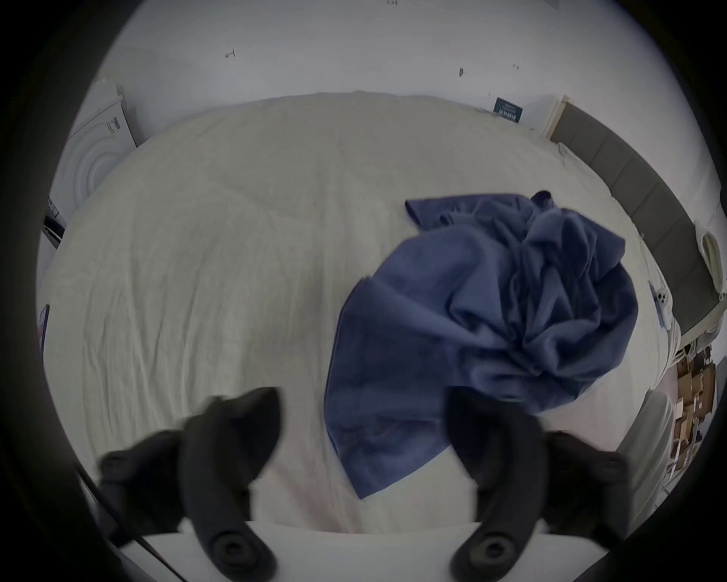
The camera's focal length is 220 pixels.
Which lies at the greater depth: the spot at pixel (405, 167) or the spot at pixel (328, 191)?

spot at pixel (405, 167)

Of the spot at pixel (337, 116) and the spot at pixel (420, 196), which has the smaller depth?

spot at pixel (420, 196)

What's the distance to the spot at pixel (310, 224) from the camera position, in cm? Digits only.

19.1

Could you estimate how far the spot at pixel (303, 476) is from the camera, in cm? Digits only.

9.8

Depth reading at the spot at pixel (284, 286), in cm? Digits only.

15.9

